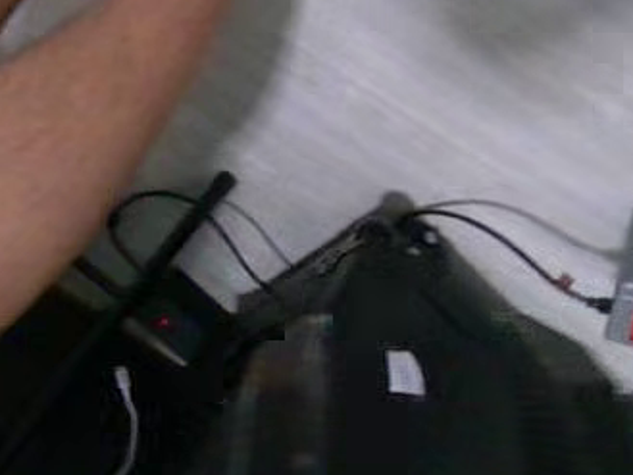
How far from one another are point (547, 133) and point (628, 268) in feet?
0.42

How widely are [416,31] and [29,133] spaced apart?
33.8cm

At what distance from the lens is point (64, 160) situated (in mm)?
447

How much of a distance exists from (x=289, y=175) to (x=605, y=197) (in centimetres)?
32.8

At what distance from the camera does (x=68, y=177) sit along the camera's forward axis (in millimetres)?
449

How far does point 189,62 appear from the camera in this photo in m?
0.50

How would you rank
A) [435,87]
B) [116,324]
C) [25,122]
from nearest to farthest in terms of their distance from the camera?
[25,122] < [435,87] < [116,324]

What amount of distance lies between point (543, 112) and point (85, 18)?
36.5cm

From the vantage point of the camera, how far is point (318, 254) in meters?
0.88

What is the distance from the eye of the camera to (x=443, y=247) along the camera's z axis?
30.95 inches

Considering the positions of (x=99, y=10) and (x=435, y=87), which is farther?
(x=435, y=87)

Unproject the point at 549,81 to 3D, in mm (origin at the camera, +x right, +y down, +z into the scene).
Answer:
(187, -125, 617)

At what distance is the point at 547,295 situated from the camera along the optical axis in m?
0.75

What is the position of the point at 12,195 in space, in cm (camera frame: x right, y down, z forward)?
(-16.6, -2.3, 43.2)

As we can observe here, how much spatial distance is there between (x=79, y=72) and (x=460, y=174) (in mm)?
374

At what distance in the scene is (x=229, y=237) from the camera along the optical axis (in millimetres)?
1007

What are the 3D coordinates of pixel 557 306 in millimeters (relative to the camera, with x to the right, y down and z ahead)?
(236, 68, 755)

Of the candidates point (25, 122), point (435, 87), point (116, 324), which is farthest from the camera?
point (116, 324)

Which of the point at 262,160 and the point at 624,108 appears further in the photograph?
the point at 262,160

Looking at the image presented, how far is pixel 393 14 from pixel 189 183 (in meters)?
0.38

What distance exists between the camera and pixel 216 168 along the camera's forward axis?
881mm

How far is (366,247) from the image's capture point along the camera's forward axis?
0.76m
